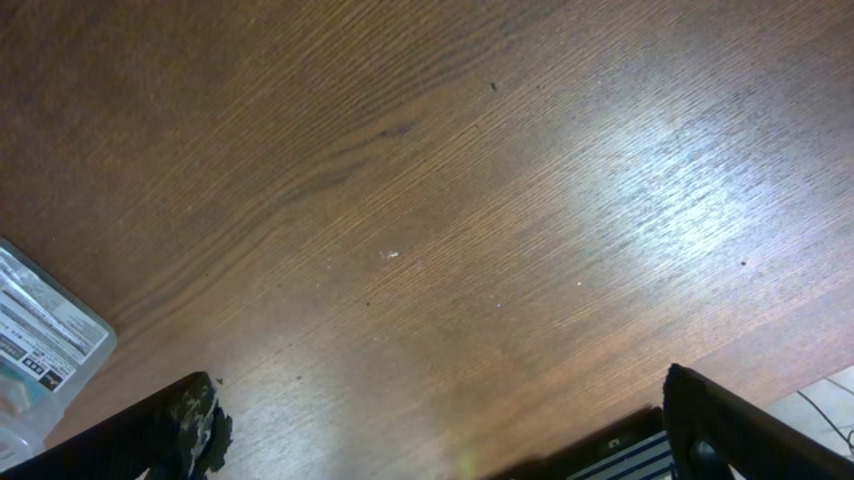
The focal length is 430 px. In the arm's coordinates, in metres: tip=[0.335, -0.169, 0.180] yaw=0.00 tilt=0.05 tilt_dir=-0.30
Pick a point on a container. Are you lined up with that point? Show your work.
Container: pixel (58, 339)
Going straight down, the gripper lands at: (411, 164)
Gap right in the image ≈ -0.220 m
Gap up in the image ≈ -0.100 m
Image right, in the arm's axes = (cos(yaw), sin(yaw)) = (cos(0.00), sin(0.00)) = (1.000, 0.000)
Image up, in the arm's axes = (-sin(yaw), cos(yaw)) = (0.000, 1.000)
Move = gap right × image right + gap up × image up = -0.220 × (1.000, 0.000) + (-0.100) × (0.000, 1.000) = (-0.220, -0.100) m
Goal = tip + move = (0.335, -0.169) + (-0.220, -0.100) = (0.115, -0.269) m
Distance to move = √((-0.220)² + (-0.100)²) = 0.242 m
Lined up (within 0.02 m)? 0.242 ≥ 0.02, so no
